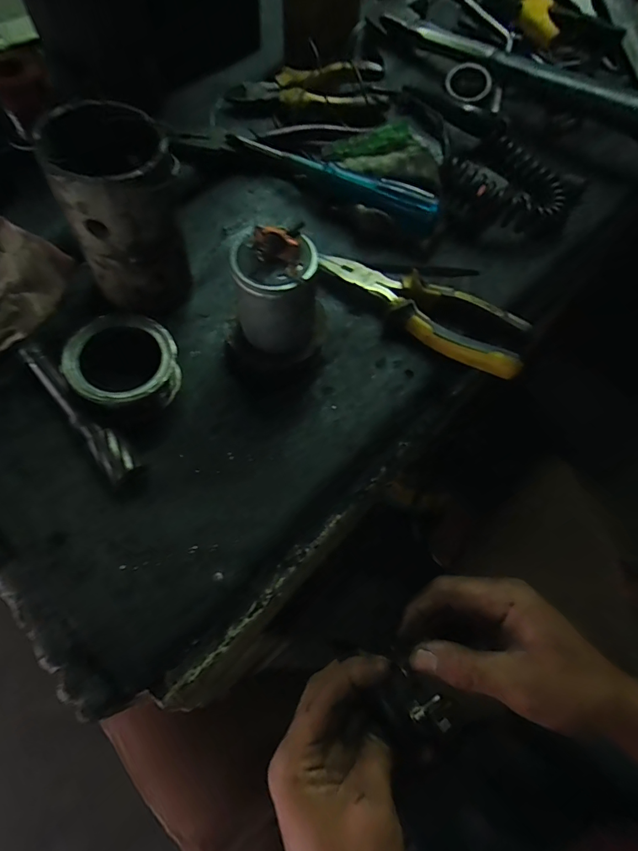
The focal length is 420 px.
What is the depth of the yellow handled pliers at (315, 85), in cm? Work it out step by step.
Edges: (224, 94), (384, 94)
Actual span parallel to the image plane ≈ 15.4 cm
Apparent span = 384 − 224 = 160 px
Distance = focal length × actual span ÷ apparent span = 420 × 15.4 ÷ 160 = 40.4 cm
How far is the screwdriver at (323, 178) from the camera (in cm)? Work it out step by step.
Edges: (229, 133), (438, 224)
Actual span parallel to the image plane ≈ 19.3 cm
Apparent span = √((438 − 229)² + (224 − 133)²) = 228 px
Distance = focal length × actual span ÷ apparent span = 420 × 19.3 ÷ 228 = 35.6 cm
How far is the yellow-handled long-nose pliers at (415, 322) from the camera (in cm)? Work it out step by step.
Edges: (320, 254), (517, 332)
Actual span parallel to the image plane ≈ 15.9 cm
Apparent span = √((517 − 320)² + (332 − 254)²) = 212 px
Distance = focal length × actual span ÷ apparent span = 420 × 15.9 ÷ 212 = 31.5 cm
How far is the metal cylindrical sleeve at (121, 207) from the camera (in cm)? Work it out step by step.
Edges: (74, 102), (176, 308)
Actual span parallel to the image plane ≈ 14.5 cm
Apparent span = √((176 − 74)² + (308 − 102)²) = 230 px
Distance = focal length × actual span ÷ apparent span = 420 × 14.5 ÷ 230 = 26.5 cm
